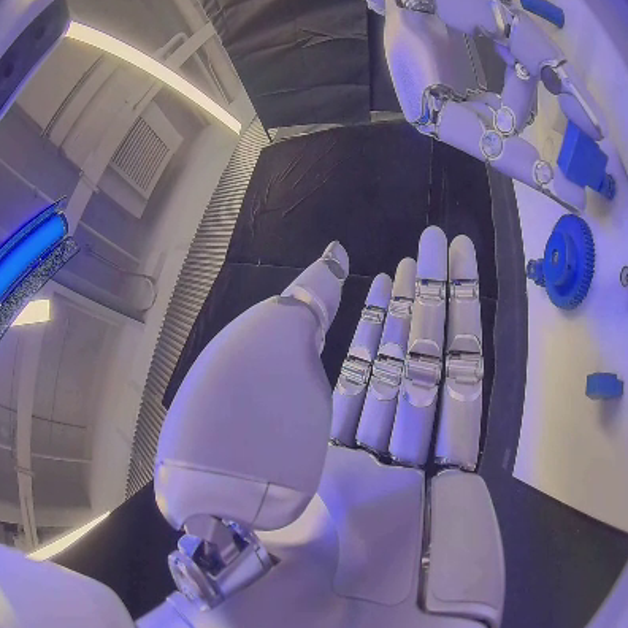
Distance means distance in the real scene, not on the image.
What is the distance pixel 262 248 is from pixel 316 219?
33.1cm

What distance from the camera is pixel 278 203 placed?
1.206 meters

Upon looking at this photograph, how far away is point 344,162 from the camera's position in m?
1.083

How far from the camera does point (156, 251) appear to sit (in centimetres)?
169.4

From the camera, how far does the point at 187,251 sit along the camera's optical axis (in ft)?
5.416

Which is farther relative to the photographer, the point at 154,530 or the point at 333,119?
the point at 333,119

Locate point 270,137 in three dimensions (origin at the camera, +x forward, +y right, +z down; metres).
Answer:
(1.465, -0.339, -1.118)

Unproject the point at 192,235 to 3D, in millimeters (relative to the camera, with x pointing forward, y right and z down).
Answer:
(1684, -1073, -563)

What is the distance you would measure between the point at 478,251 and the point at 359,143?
31.49 inches

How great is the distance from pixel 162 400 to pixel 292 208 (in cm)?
132.9

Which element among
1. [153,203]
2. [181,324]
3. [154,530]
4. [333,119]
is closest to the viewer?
[154,530]

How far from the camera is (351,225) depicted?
95.8 centimetres

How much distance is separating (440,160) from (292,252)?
2.733 feet

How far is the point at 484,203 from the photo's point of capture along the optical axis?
2.371ft

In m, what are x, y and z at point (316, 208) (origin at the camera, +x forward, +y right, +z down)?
(1.074, 0.013, -0.442)

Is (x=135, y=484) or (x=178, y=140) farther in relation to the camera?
(x=178, y=140)

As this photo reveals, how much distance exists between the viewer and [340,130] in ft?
3.850

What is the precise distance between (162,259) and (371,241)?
6.094 feet

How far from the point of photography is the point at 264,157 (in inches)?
56.03

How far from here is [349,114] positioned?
1.063 m

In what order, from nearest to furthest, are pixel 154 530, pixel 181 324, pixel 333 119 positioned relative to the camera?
pixel 154 530
pixel 333 119
pixel 181 324

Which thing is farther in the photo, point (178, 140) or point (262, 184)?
point (178, 140)

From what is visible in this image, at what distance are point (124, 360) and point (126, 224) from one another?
1084 mm
